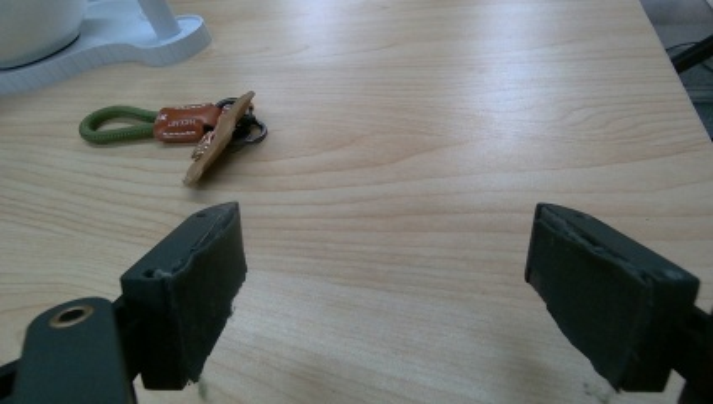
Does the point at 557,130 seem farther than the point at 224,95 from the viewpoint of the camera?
No

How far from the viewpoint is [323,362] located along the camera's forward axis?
115mm

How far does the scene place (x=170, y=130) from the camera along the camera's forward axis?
20.4 centimetres

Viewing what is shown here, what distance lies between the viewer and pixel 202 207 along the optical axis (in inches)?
6.75

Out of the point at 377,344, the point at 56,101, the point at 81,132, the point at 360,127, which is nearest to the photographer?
the point at 377,344

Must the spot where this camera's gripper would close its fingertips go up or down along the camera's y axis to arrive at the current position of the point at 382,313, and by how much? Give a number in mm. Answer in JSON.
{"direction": "down", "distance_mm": 31}

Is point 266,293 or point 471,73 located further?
point 471,73

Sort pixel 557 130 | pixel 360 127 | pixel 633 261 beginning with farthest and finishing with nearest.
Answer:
pixel 360 127 → pixel 557 130 → pixel 633 261

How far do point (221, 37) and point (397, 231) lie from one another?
0.255m

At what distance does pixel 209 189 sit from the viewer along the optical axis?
17.9cm

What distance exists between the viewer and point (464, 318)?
4.59 inches

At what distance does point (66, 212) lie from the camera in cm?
18.6

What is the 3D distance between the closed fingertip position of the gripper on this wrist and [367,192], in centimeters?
4.8

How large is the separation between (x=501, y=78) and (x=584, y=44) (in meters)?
0.057

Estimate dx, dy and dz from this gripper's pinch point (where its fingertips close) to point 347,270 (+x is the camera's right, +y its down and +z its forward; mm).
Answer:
(-12, 19, 23)

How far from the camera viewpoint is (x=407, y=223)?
0.477 ft

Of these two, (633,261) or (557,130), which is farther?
(557,130)

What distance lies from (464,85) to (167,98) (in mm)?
196

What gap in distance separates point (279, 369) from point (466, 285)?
6.7 cm

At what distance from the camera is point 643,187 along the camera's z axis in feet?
0.455

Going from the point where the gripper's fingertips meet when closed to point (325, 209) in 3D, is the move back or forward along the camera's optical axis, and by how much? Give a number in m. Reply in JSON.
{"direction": "forward", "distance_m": 0.045}

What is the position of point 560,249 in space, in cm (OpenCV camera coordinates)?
(4.4, 1.0, 7.9)

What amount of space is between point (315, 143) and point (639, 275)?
15.1cm

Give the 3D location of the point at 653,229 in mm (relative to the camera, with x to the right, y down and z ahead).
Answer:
(104, 10, 126)

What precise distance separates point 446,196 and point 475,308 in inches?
1.96

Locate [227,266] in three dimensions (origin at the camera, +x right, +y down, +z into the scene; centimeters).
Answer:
(-3.0, 1.5, 8.5)

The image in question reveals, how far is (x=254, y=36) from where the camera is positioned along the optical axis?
29.5 centimetres
